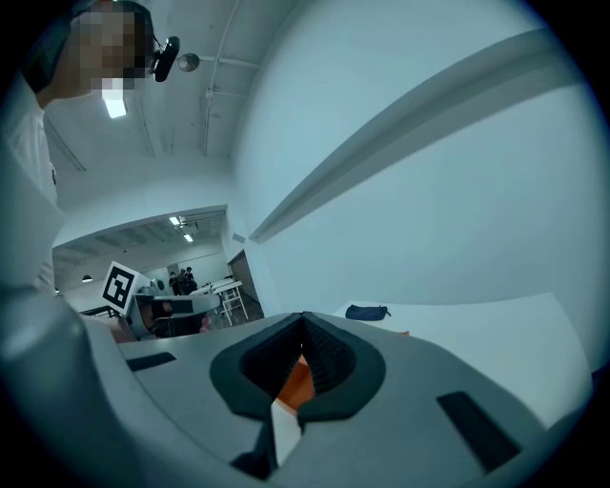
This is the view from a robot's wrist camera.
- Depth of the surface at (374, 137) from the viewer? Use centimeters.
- 56.0 cm.
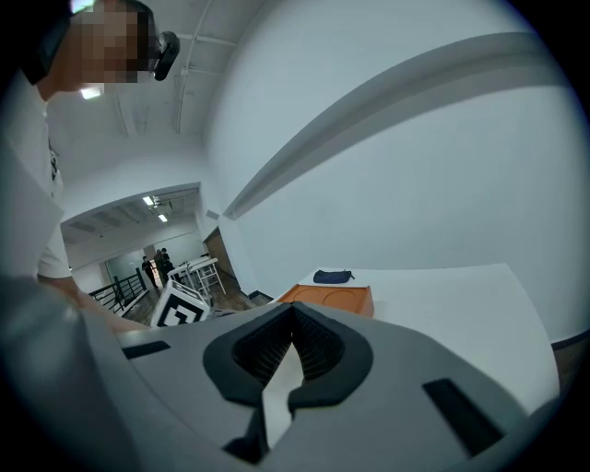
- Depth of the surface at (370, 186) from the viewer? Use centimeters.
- 61.3 cm.
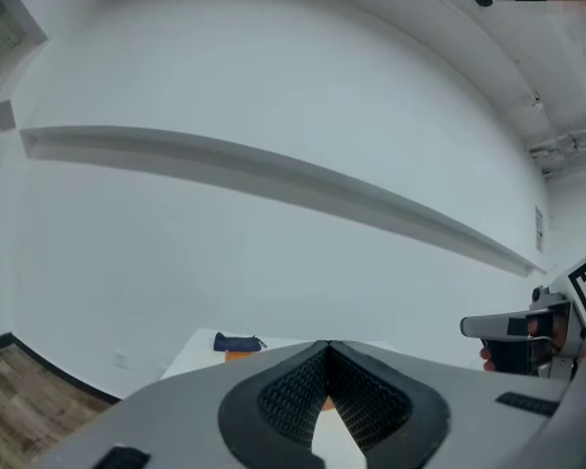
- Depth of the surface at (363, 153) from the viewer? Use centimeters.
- 83.9 cm.
